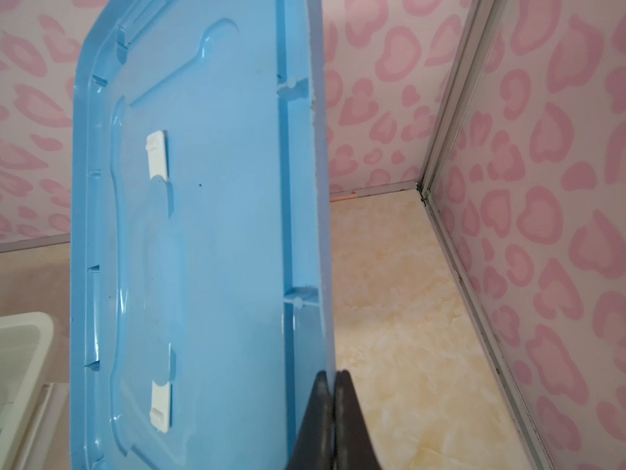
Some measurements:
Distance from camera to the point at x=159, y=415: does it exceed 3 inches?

yes

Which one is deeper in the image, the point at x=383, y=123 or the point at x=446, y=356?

the point at x=383, y=123

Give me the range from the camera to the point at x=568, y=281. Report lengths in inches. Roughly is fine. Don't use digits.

twelve inches

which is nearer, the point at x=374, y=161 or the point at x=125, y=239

the point at x=125, y=239

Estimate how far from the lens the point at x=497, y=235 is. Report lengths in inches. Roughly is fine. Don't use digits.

sixteen inches

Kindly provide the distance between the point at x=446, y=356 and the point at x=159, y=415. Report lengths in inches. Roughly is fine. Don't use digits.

fifteen inches

